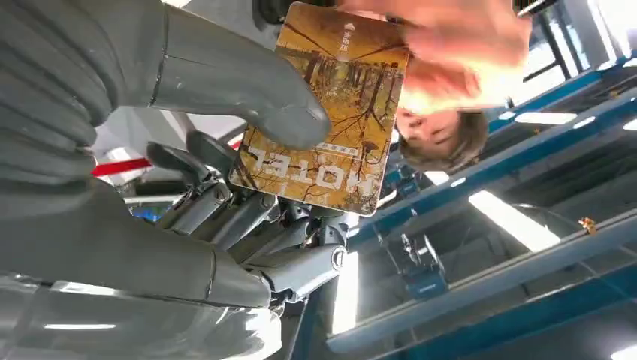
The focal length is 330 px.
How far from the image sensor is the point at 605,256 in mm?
2086

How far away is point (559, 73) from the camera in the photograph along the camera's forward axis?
496.3cm

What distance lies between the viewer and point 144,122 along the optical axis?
1.304m

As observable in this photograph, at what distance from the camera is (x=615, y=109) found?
135.85 inches

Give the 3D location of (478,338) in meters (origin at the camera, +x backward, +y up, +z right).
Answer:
(-2.154, -1.045, 1.069)

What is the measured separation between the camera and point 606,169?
3076 millimetres

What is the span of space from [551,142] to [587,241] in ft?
6.791

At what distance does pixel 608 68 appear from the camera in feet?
15.621

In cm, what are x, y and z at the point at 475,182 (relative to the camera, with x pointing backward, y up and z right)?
(-399.1, 0.1, 192.3)

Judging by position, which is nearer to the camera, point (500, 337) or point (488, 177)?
point (500, 337)

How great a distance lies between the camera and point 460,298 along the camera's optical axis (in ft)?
7.517

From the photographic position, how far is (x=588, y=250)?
2.037 m

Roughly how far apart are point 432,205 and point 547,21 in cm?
338.0

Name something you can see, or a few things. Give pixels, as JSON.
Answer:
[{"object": "card", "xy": [324, 109]}]

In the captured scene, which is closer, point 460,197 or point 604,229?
point 604,229

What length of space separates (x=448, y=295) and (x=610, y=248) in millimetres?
1024

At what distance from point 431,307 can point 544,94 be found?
4.504 meters
